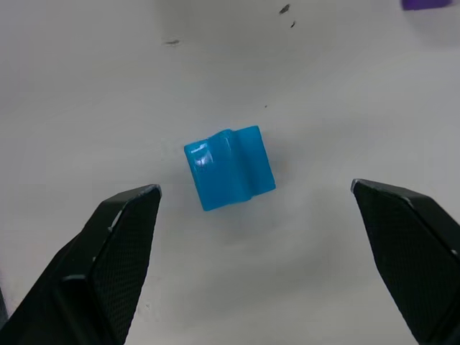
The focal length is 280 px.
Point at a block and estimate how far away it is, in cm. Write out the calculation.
Position in the image: (230, 167)
Edge pixels: (193, 178), (267, 155)
Size in the image = sqrt((267 - 193)^2 + (178 - 155)^2) = 77 px
Actual size ≈ 3.2 cm
Depth = focal length * actual size / size in the image = 280 * 3.2 / 77 = 11.6 cm
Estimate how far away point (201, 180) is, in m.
0.115
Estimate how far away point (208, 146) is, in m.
0.116
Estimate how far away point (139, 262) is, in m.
0.080
